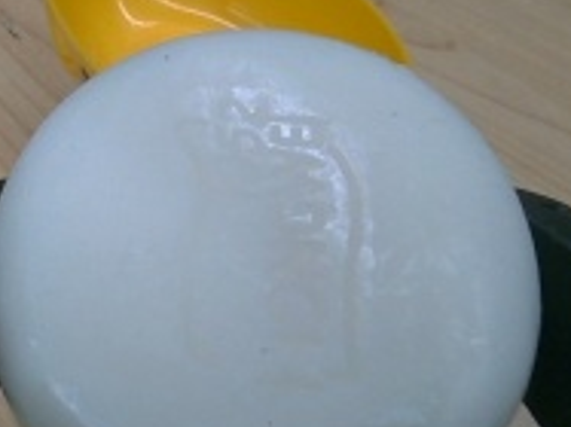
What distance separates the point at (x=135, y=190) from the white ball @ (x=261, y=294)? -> About 1.8 cm apart.
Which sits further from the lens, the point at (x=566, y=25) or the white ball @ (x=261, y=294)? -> I think the point at (x=566, y=25).
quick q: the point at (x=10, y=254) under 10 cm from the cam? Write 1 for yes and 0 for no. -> 1
